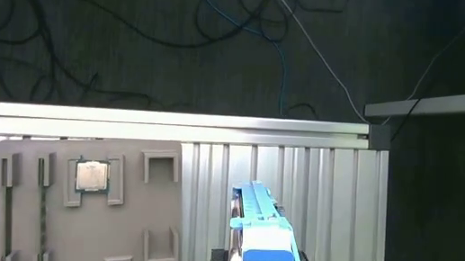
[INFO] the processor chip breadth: 0.035 m
